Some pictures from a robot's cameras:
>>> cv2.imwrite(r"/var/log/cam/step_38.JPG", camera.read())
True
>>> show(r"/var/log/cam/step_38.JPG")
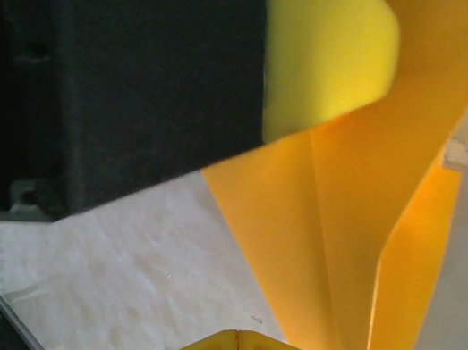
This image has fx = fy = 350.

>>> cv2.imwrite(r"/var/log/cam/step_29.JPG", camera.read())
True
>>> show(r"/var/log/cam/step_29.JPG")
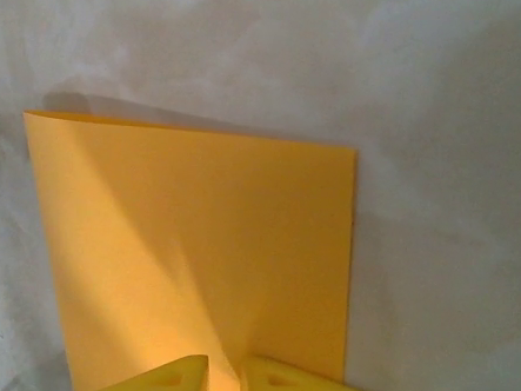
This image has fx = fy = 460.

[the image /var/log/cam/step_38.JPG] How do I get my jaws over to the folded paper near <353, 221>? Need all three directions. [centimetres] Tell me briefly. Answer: The fingertips need to go 3.4 cm right, 2.6 cm up and 2.4 cm forward.
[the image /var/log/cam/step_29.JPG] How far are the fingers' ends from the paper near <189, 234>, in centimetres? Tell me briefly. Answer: 3.0 cm from the fingertips.
